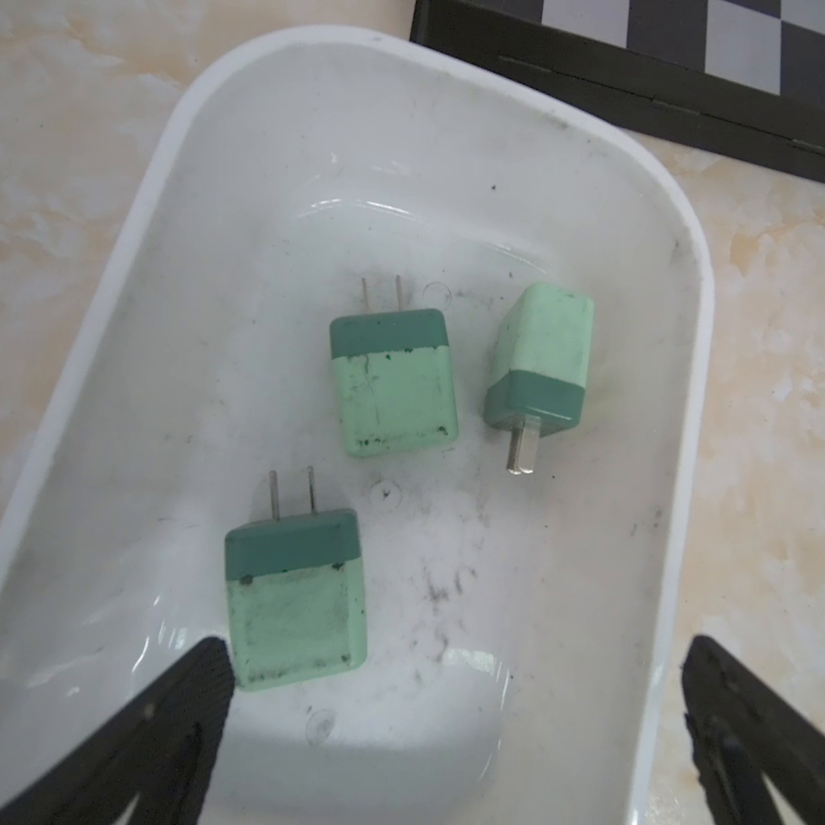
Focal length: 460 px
From the wrist camera view, is the white plastic tub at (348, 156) on the gripper's left side? Return JSON.
Answer:
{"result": true}
For this image, determine the depth of the mint green plug at (297, 635). Give it in mm. Return JSON.
Answer:
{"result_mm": 141}
sideways offset the mint green plug at (297, 635) vs gripper
Give it in mm. Return JSON. Use signs: + is right.
Answer:
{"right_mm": -50}
tcp to the white plastic tub along the approach axis, how far
Give it in mm. Return JSON.
Answer:
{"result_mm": 131}
Work out whether, in its camera frame, the gripper shifts up or down to point straight at the white plastic tub. Return JSON.
Answer:
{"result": "up"}
